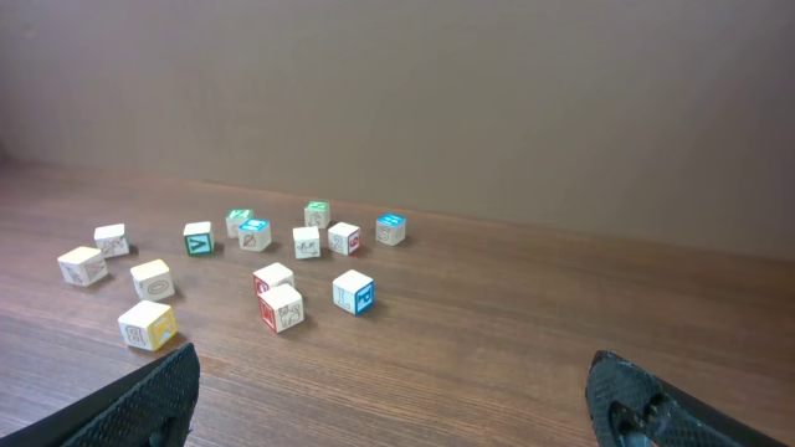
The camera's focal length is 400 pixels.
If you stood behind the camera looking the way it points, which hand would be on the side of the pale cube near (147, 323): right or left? Left
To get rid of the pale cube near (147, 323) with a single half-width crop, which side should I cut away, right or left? Left
